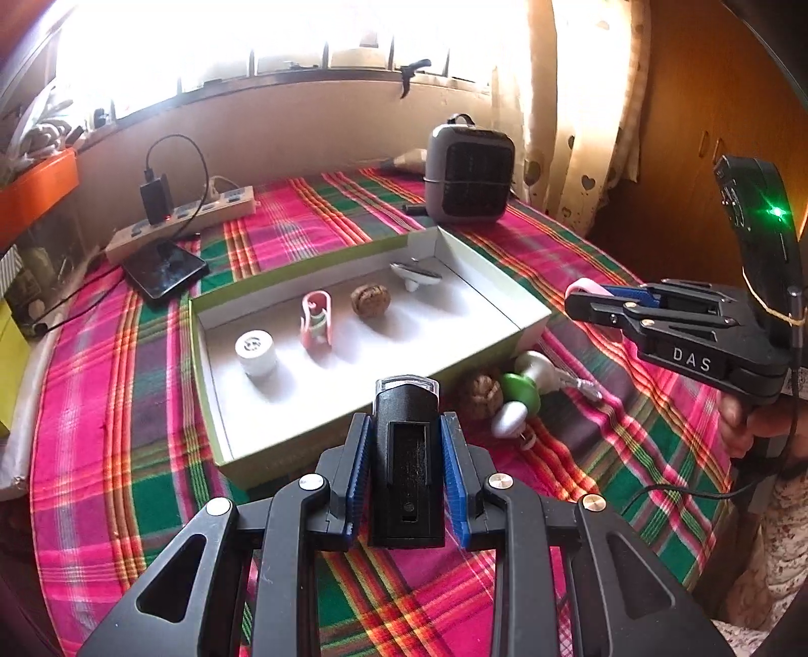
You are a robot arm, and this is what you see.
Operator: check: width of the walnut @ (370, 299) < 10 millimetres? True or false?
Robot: False.
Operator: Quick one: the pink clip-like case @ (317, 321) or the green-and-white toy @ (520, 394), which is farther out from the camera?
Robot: pink clip-like case
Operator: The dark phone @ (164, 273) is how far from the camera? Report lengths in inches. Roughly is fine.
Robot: 10
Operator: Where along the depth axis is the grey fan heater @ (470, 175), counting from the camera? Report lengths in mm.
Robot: 333
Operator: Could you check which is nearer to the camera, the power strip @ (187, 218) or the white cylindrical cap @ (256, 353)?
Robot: white cylindrical cap
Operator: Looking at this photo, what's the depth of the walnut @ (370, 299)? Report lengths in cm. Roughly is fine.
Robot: 23
